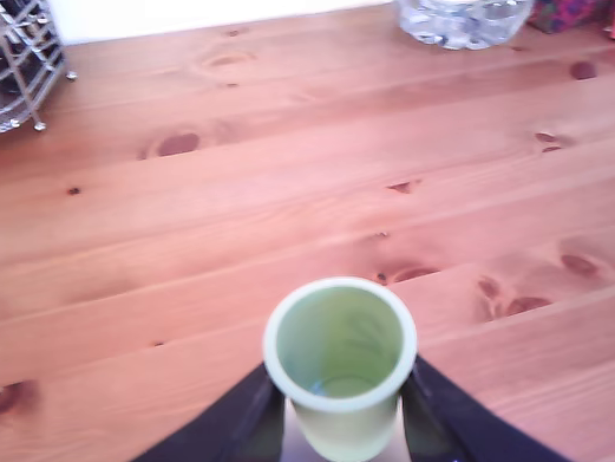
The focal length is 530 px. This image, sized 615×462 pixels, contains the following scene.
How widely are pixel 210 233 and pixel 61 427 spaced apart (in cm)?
15.6

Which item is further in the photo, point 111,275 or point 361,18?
point 361,18

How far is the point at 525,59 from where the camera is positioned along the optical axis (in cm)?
56.4

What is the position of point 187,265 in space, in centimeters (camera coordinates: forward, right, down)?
(36.1, -8.1, 2.3)

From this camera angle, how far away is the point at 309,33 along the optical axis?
61.1 centimetres

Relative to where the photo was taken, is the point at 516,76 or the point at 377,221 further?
the point at 516,76

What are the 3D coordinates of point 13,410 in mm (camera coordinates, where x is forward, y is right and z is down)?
(286, -157, 96)

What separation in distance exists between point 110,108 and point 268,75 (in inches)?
6.11

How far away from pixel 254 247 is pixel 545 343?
7.72 inches

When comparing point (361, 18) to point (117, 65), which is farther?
point (361, 18)

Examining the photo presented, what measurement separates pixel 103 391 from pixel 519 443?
0.26m

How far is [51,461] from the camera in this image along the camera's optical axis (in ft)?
0.87

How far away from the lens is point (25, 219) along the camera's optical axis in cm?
39.5

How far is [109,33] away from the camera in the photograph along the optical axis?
23.59 inches

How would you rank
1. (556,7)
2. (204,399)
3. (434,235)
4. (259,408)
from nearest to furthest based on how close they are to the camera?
1. (259,408)
2. (204,399)
3. (434,235)
4. (556,7)

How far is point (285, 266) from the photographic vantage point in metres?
0.36

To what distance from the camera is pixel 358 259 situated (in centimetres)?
36.2

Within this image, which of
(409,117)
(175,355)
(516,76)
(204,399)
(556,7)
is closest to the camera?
(204,399)

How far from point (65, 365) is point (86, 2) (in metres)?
0.42

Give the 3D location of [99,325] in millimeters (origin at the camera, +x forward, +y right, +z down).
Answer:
(326, -126, 58)

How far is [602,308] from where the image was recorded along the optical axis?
0.33m

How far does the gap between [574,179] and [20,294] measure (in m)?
0.41

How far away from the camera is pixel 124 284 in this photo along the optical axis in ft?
1.15
